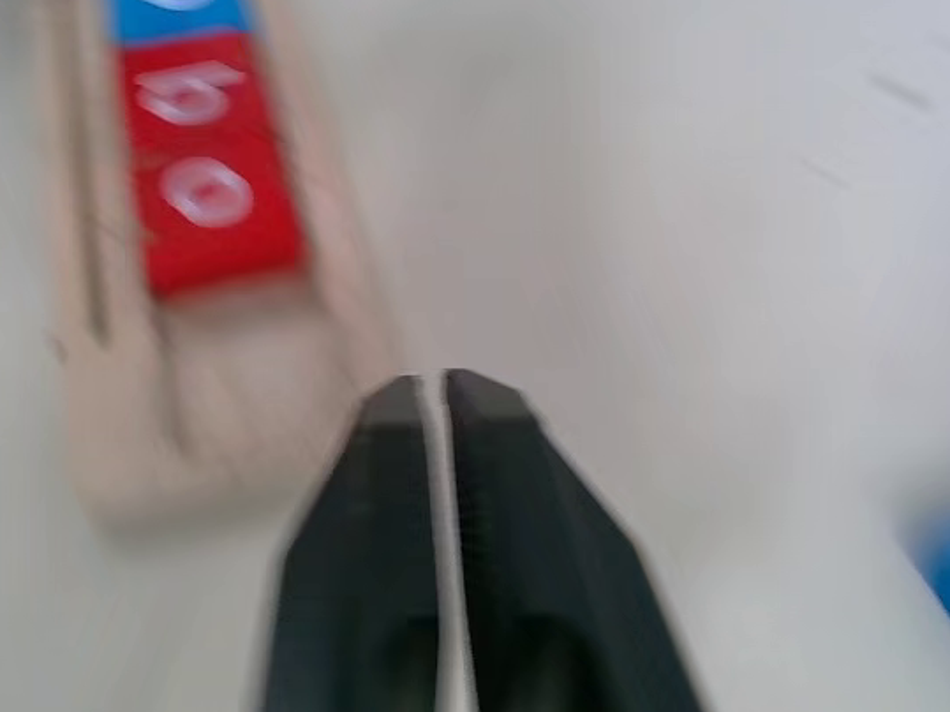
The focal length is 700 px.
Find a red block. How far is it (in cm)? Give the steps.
Location: (189, 92)
Endpoints: (123, 100), (261, 83)
Size in the image = √((261 − 123)² + (100 − 83)²) = 139 px
Real size ≈ 2.8 cm
Depth = focal length × real size ÷ size in the image = 700 × 2.8 ÷ 139 = 14.1 cm
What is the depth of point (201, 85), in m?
0.14
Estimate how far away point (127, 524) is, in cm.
12.5
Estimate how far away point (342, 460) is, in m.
0.08
